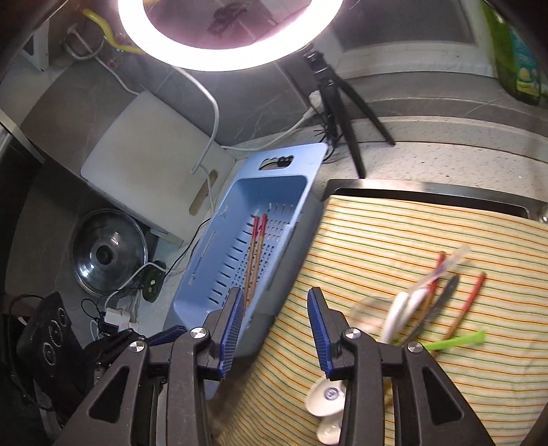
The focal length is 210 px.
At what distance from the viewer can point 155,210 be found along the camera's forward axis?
0.456 m

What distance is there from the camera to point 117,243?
54.7 cm

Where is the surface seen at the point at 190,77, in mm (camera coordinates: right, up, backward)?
(-129, 243, -234)

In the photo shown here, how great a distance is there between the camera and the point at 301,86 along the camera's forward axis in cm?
31.7

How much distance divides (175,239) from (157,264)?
101mm

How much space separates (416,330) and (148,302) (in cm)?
66.5

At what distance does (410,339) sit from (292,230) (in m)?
0.178

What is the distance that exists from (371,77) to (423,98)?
0.139 meters

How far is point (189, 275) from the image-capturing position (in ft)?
1.115

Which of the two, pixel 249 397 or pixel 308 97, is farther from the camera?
pixel 308 97

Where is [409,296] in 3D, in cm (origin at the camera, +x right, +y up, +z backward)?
(13.5, -6.0, -17.5)

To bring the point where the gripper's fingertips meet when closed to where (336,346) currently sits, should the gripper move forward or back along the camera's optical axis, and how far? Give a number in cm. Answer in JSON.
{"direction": "back", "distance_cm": 6.0}

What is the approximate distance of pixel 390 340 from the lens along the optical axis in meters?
0.163

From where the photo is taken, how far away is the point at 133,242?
593 millimetres

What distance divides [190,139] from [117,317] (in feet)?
1.895

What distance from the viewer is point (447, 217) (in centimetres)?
18.3

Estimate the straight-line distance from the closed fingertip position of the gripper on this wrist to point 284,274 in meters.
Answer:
0.131

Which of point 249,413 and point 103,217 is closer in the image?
point 249,413

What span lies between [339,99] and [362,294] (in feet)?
0.848

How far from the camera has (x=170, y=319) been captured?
31.1 cm

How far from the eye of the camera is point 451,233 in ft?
0.573

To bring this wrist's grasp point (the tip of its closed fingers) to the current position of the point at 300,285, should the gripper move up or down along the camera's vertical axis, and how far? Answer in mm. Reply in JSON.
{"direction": "down", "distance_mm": 25}

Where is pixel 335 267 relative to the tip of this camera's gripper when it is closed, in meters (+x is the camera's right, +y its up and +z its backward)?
(0.071, 0.000, -0.114)

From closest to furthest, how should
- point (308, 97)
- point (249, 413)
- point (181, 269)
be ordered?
point (249, 413), point (308, 97), point (181, 269)

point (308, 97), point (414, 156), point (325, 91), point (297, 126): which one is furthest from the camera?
point (297, 126)

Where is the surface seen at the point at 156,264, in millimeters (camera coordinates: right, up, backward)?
(-364, -83, -567)
